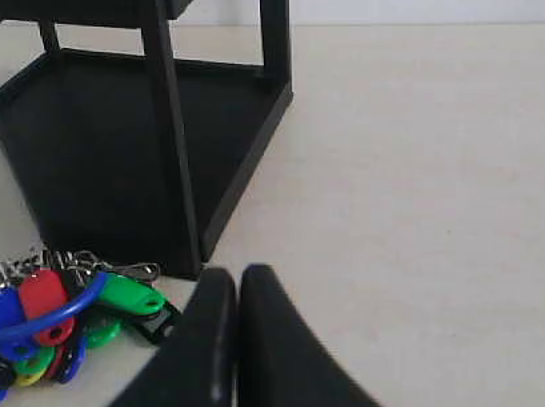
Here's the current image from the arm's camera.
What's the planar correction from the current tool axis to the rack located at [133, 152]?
The gripper should go 7.2 centimeters to the left and 10.2 centimeters down.
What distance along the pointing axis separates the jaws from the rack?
33.8 centimeters.
